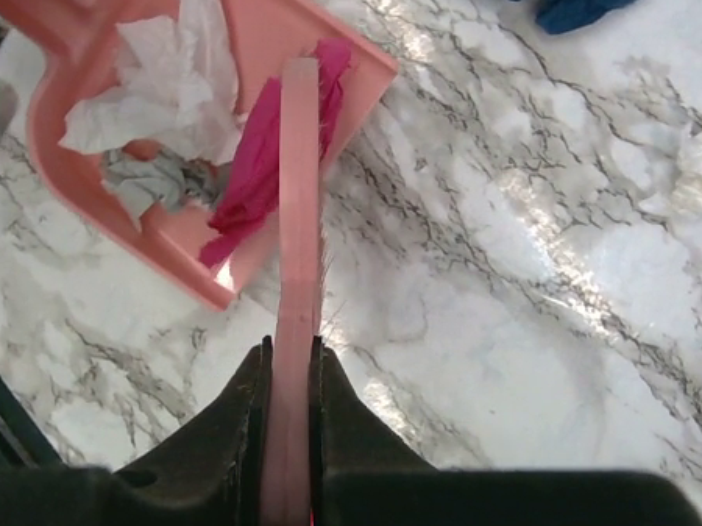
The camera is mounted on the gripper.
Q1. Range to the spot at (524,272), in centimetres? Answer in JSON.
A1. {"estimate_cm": 30.6}

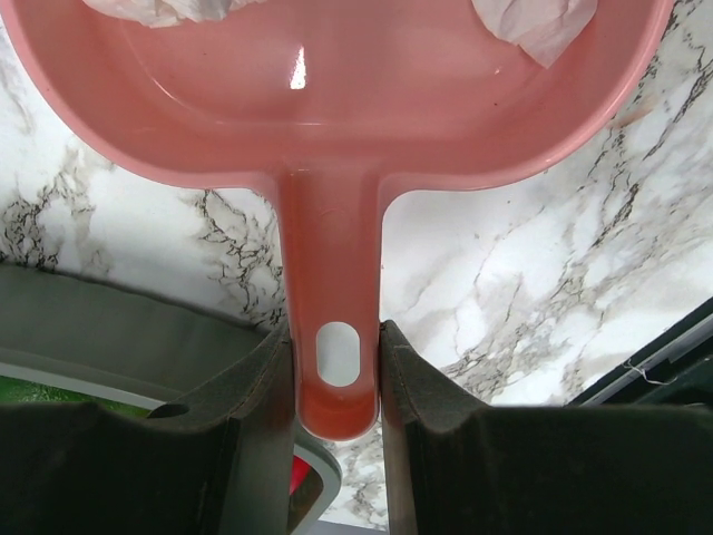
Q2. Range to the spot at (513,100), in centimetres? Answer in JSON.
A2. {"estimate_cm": 12.1}

